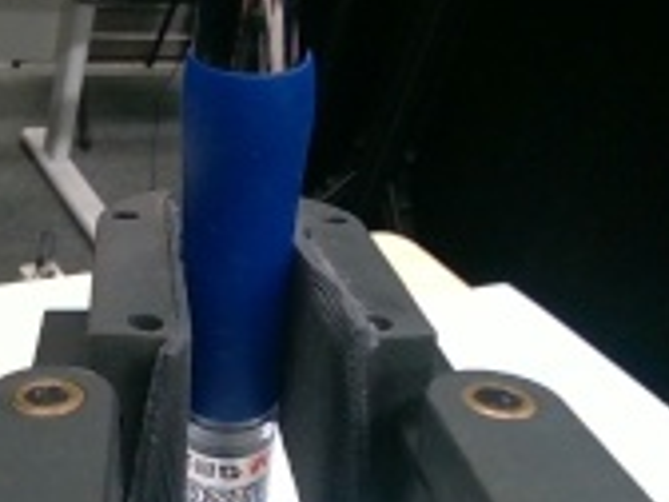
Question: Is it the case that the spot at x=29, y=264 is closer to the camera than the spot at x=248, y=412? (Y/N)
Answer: N

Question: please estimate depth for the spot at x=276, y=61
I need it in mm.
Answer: Maybe 87 mm.

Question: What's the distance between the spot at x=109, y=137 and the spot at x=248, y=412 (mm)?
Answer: 1952 mm

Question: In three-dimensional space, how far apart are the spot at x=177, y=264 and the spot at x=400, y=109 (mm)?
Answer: roughly 1288 mm

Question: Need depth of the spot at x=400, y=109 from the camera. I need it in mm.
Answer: Approximately 1360 mm.

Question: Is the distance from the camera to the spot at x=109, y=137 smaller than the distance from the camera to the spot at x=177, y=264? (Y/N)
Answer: N

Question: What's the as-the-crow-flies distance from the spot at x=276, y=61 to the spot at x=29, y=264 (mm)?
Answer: Around 1491 mm.

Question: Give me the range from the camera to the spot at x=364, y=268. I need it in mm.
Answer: Estimated at 97 mm.

